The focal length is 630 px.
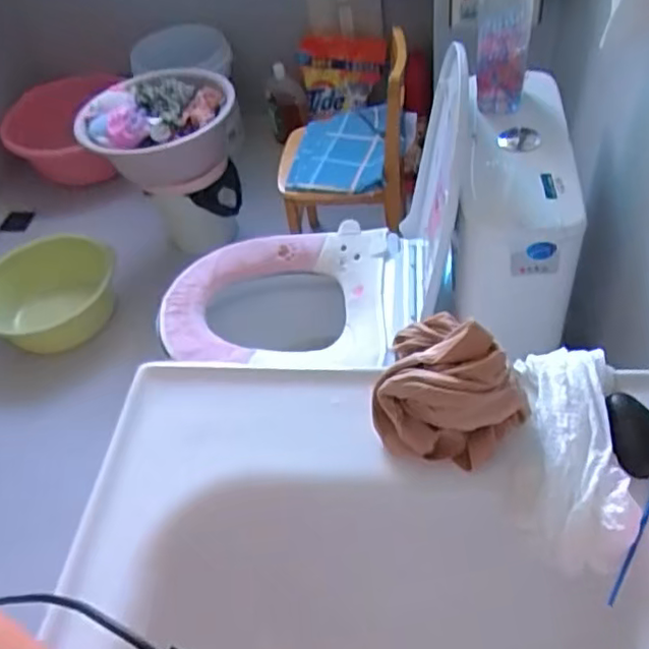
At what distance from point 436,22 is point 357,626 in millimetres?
1285

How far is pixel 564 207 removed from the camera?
758 millimetres

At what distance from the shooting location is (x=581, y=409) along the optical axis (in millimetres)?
445

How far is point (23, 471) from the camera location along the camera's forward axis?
176.8 cm

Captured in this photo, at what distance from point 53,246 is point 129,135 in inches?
16.52

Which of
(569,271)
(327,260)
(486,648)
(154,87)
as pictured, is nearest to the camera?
(486,648)

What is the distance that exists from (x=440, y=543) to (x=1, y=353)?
1.628 metres

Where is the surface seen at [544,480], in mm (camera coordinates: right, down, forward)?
(150, 106, 422)

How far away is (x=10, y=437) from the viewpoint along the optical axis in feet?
5.798

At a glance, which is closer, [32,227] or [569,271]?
[569,271]

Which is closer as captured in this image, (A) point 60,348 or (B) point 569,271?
(B) point 569,271

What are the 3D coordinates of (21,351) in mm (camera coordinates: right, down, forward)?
(-807, 69, 1790)

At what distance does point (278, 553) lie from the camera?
0.476 m

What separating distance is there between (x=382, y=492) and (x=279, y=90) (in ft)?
6.100

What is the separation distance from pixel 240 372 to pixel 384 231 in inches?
30.59

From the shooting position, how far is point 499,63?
83.6 cm

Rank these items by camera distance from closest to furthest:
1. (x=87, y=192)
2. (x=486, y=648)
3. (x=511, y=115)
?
(x=486, y=648) < (x=511, y=115) < (x=87, y=192)

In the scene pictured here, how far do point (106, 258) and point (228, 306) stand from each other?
0.679m

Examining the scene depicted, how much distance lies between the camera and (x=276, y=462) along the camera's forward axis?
497 mm

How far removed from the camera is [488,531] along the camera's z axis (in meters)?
0.436

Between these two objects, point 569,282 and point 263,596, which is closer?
point 263,596

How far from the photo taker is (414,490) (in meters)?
0.464

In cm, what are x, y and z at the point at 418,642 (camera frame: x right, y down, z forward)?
(6.7, 22.1, 44.8)
